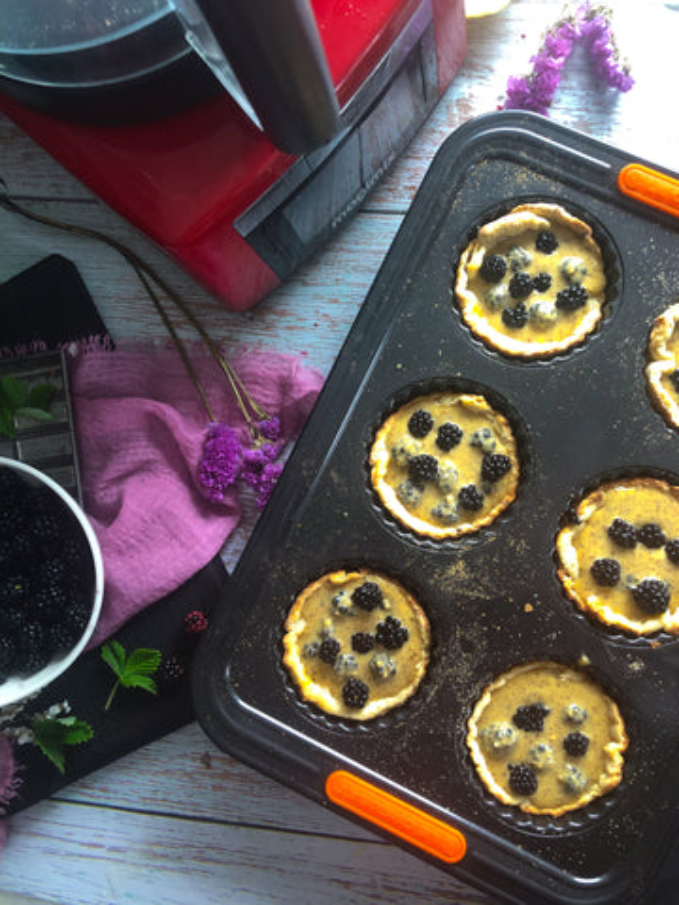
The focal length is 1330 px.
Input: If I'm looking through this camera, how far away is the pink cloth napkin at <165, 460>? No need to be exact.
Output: 90 cm
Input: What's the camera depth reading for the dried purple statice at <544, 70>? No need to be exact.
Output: 89 cm
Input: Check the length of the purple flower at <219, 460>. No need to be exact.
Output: 5 cm
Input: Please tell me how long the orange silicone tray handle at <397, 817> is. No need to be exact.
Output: 9 cm
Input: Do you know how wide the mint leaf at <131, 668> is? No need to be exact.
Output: 4 cm
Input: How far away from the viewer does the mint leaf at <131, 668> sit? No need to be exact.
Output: 87 cm
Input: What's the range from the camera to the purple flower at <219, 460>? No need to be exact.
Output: 89 cm
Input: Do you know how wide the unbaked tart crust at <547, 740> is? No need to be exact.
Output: 10 cm
